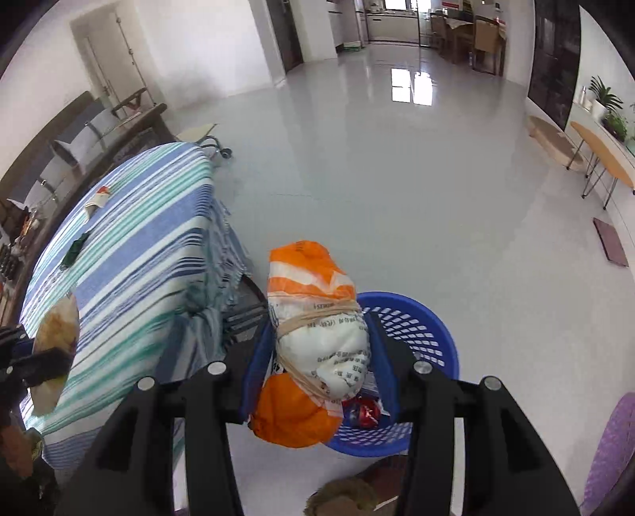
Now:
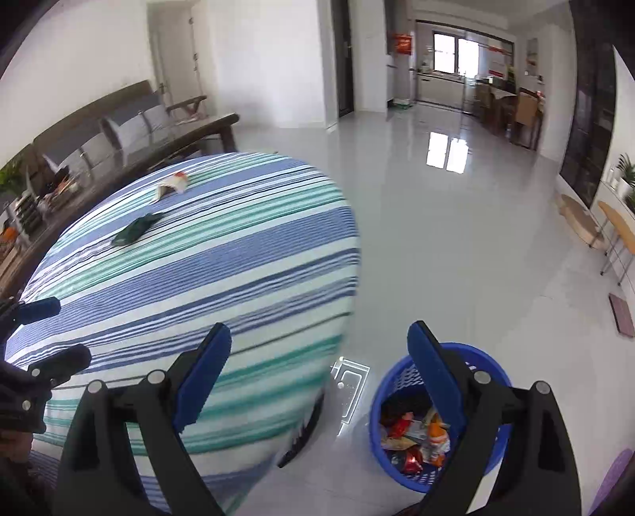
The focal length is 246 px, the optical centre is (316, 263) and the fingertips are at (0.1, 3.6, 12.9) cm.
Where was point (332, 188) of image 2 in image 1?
[200, 168]
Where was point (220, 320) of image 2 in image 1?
[107, 313]
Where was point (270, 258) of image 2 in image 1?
[137, 255]
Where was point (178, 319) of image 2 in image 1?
[90, 318]
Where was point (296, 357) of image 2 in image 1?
[134, 336]
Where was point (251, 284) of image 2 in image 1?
[123, 280]
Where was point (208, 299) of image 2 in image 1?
[103, 299]
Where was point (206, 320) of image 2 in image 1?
[102, 314]
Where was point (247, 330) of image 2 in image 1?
[116, 319]
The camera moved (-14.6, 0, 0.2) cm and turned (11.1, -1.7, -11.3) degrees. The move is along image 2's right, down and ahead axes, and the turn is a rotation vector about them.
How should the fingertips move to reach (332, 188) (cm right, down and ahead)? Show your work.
Same point in image 1: (200, 168)
Lens distortion: too large to triangulate
Depth ~ 31.2 cm
Right of the camera ~ 2.2 cm
Down from the camera ~ -9.9 cm
From the fingertips = (right, down, depth) - fingertips = (2.2, -9.9, 31.2) - (0.1, 3.6, 12.9) = (2.1, -13.5, 18.3) cm
Would the fingertips close on that exact spot? no
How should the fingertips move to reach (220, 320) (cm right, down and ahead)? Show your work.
Same point in image 1: (107, 313)
Lens distortion: too large to triangulate
Depth ~ 17.4 cm
Right of the camera ~ -7.4 cm
Down from the camera ~ 4.3 cm
From the fingertips = (right, down, depth) - fingertips = (-7.4, 4.3, 17.4) - (0.1, 3.6, 12.9) = (-7.5, 0.7, 4.5) cm
Would the fingertips close on that exact spot? no
